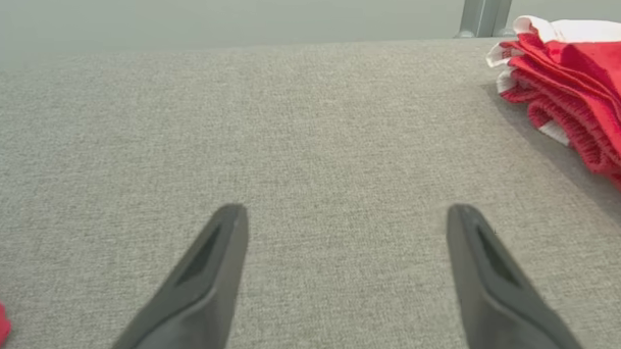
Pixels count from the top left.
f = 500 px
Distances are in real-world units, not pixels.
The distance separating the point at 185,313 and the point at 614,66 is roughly 10.6 in.
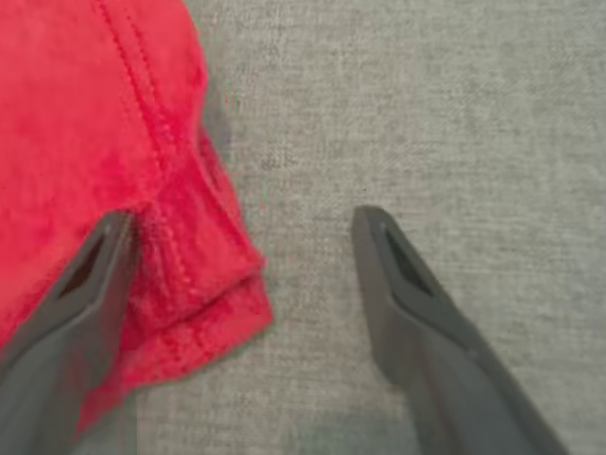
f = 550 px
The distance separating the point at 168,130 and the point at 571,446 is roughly 3.5 in.
